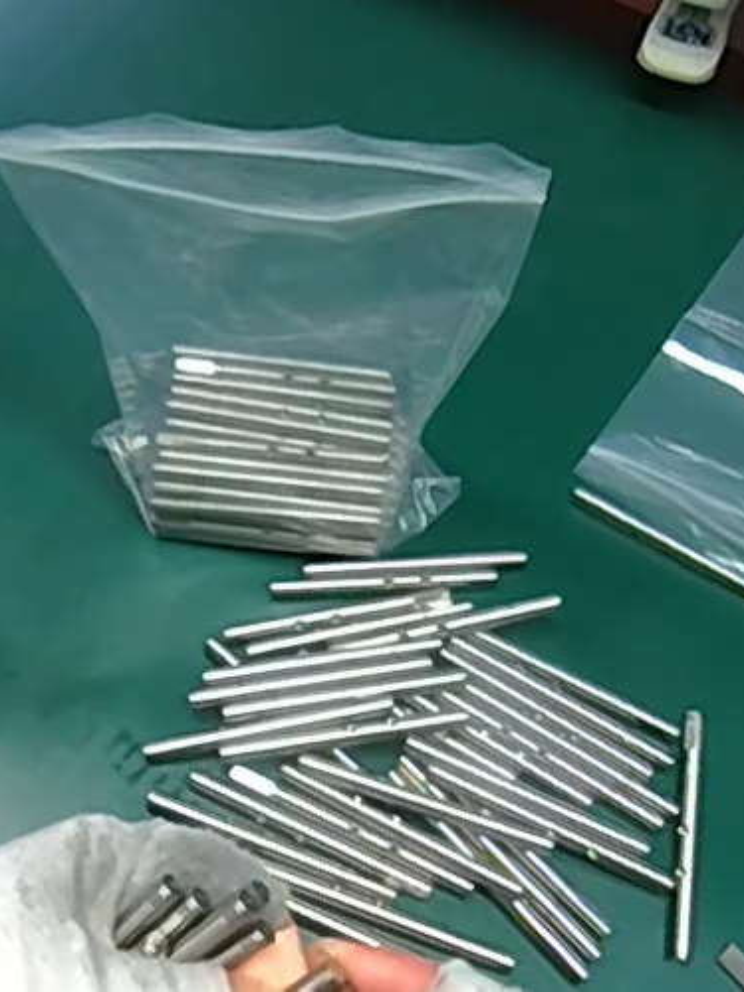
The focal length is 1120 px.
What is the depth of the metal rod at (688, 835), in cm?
34.3
